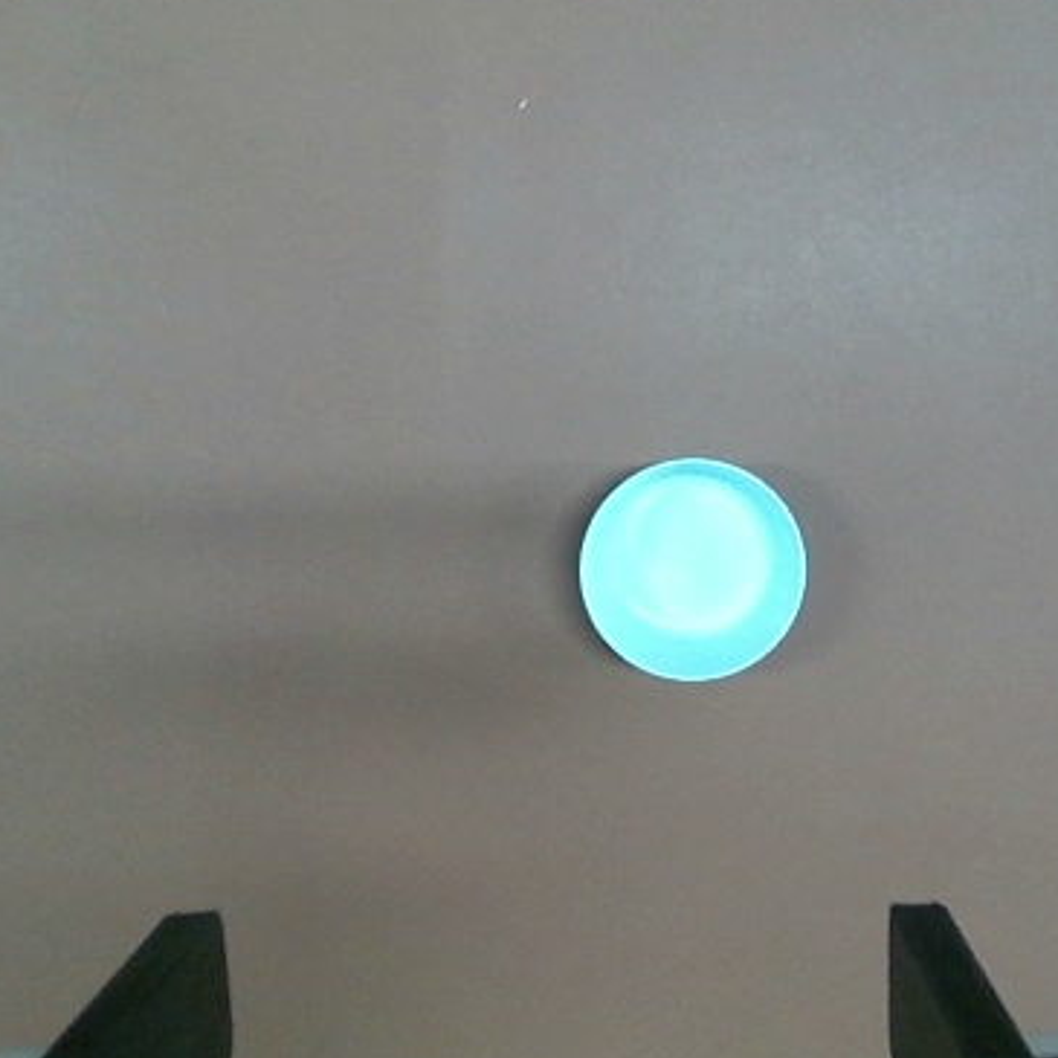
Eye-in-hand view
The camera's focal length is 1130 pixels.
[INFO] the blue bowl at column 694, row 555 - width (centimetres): 12.2
